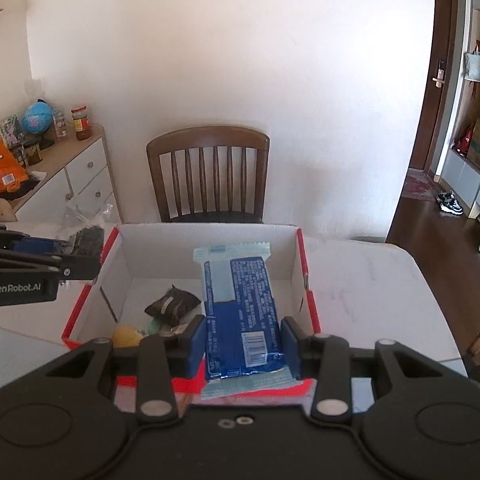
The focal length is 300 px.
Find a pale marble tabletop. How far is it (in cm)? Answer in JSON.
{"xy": [364, 295], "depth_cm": 46.4}
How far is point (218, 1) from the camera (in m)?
0.741
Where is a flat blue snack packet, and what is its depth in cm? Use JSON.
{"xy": [240, 307], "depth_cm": 14.7}
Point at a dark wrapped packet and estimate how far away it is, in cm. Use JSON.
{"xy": [172, 305], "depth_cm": 40.4}
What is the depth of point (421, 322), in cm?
41.7
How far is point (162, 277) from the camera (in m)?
0.488
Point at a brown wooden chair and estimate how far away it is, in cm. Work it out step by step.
Position in the image: (208, 171)
Endpoints: (151, 173), (266, 174)
Apparent span = sqrt((266 - 151)^2 + (174 - 173)^2) = 115 px
Physical span ≈ 43.7 cm
Distance from the camera = focal length * physical span / apparent span = 300 * 43.7 / 115 = 114.0 cm
